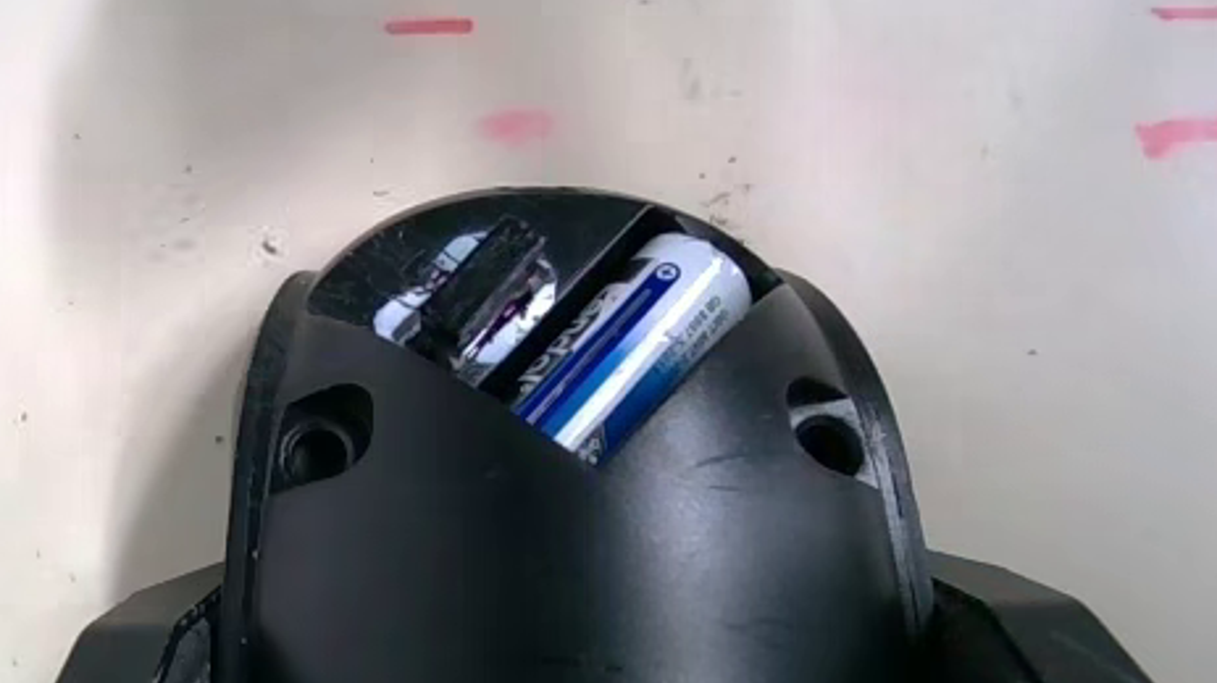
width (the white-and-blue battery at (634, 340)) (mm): 11
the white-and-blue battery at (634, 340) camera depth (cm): 9.1
